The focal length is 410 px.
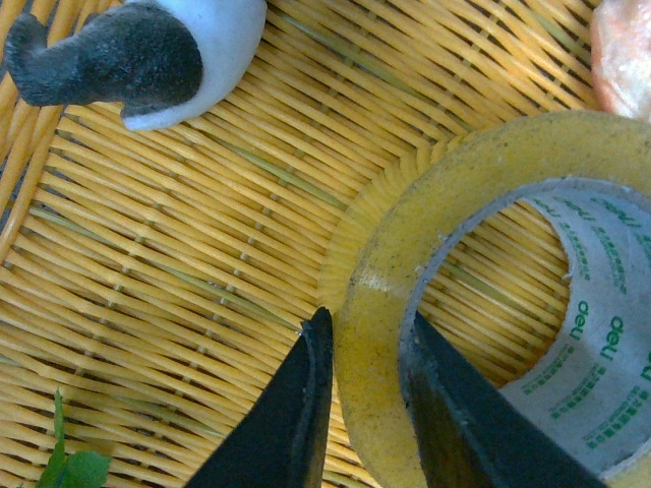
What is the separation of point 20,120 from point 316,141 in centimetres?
8.4

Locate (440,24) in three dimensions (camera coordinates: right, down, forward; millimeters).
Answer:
(38, -74, 133)

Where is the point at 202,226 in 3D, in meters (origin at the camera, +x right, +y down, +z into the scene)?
(-0.039, -0.008, 0.130)

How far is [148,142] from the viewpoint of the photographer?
12.5 cm

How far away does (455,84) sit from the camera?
13.5 centimetres

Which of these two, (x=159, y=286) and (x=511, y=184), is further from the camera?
(x=159, y=286)

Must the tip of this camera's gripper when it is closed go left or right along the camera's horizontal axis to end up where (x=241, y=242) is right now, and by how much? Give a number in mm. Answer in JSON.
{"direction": "left", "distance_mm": 38}

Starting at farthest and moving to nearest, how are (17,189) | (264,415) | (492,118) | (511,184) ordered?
(492,118)
(17,189)
(511,184)
(264,415)

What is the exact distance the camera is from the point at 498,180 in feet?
0.291

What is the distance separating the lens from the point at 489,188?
0.291 feet

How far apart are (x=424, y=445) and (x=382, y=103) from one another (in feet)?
0.335

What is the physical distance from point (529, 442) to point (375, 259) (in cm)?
4.3

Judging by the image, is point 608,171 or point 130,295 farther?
point 130,295

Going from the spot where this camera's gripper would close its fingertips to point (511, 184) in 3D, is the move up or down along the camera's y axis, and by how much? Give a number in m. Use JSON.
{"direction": "up", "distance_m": 0.033}

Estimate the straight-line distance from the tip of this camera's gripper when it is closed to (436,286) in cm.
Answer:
5.4

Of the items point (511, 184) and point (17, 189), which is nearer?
point (511, 184)

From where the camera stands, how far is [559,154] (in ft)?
0.293

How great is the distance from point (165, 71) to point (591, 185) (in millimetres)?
100

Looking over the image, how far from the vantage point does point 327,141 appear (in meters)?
0.132

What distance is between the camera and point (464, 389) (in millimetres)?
72

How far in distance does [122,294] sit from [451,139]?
0.392 feet

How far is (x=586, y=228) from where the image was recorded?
125mm

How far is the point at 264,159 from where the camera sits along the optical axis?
13.2 cm

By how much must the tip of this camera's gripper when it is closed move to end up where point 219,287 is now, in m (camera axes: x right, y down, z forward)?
(-0.045, -0.006, 0.033)

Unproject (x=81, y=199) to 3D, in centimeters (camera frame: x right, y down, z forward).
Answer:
(-7.5, -1.5, 12.4)

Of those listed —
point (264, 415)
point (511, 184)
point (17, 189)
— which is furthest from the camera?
point (17, 189)

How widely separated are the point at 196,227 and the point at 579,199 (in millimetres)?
111
